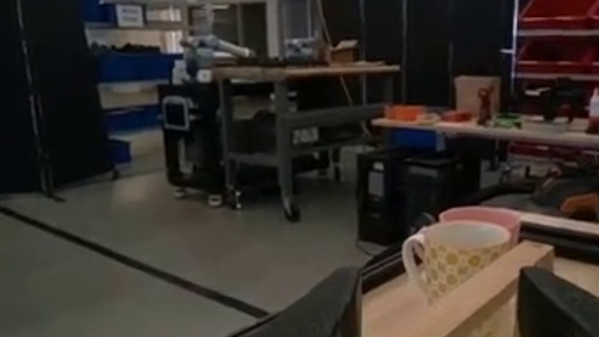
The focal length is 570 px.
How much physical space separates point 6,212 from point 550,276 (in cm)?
496.7

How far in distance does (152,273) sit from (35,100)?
2236mm

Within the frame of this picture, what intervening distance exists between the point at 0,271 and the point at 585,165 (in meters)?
3.171

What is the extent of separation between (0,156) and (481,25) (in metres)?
3.776

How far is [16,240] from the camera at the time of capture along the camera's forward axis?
385.3cm

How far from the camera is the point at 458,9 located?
4.423m

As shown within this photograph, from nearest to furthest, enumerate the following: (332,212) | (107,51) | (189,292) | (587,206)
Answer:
1. (587,206)
2. (189,292)
3. (332,212)
4. (107,51)

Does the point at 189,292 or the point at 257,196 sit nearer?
the point at 189,292

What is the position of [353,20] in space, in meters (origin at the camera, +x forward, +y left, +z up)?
(5.125, -0.501, 1.327)

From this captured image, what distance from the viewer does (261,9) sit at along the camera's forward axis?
18.868 feet

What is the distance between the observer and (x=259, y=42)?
5.706 m

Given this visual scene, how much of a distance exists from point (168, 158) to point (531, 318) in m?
4.946

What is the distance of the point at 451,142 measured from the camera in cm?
341.4

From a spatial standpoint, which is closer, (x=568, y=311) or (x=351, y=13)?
(x=568, y=311)

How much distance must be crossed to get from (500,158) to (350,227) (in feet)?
3.606

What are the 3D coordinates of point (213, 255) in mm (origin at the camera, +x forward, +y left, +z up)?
(3388, 479, -509)

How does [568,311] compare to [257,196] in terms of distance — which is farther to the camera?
[257,196]

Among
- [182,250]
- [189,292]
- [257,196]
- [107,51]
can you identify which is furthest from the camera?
[107,51]

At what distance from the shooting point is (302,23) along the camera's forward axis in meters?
5.615

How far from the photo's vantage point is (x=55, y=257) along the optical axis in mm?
3480

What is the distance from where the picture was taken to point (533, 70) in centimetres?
412.0

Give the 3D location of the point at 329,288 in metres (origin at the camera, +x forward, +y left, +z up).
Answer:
(0.093, -0.005, -0.020)

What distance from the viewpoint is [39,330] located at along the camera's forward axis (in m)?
2.575
